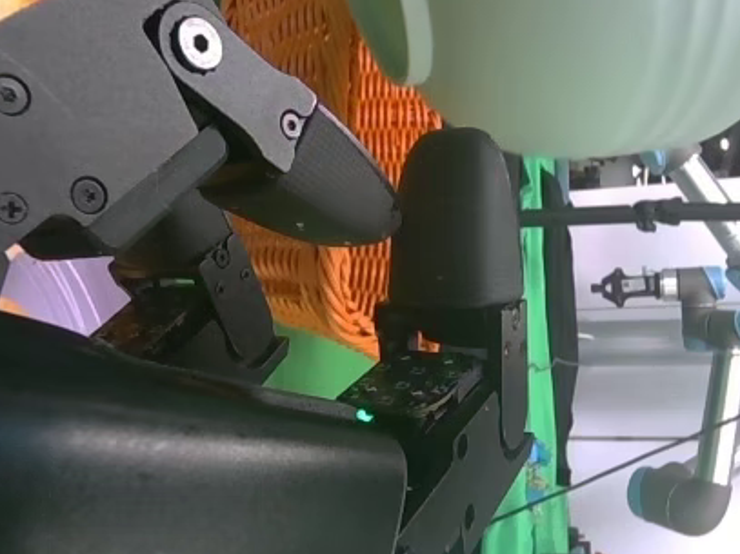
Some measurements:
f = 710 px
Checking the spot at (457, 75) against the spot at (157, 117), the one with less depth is the spot at (157, 117).
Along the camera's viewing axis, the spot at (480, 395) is 0.16 m out.
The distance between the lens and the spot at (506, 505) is 0.83 m.
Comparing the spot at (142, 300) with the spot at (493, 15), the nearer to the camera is the spot at (142, 300).
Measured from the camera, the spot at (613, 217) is 0.89 m away.
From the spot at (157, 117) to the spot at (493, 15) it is 0.13 m.
